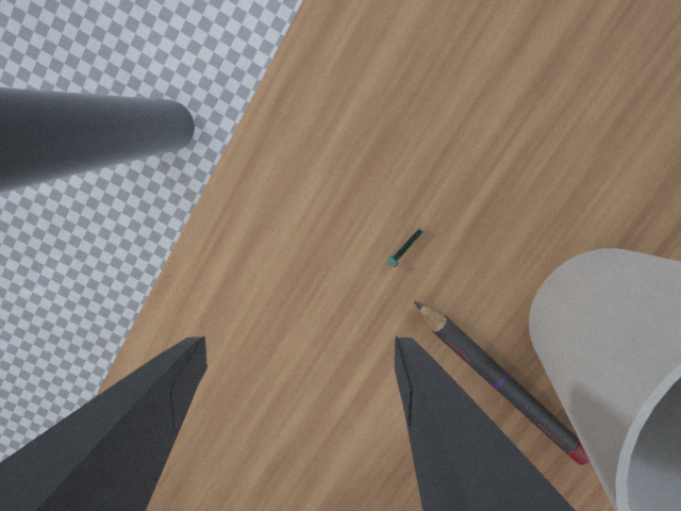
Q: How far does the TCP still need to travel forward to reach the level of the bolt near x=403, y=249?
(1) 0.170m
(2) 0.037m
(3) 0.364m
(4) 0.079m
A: 4
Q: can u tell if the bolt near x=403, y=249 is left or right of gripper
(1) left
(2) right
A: 2
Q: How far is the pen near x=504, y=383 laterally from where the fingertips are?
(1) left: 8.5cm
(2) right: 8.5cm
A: 2
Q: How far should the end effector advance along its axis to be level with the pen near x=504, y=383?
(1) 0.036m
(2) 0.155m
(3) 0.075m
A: 3
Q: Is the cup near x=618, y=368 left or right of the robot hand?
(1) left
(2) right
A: 2
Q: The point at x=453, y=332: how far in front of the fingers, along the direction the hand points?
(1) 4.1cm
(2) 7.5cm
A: 2
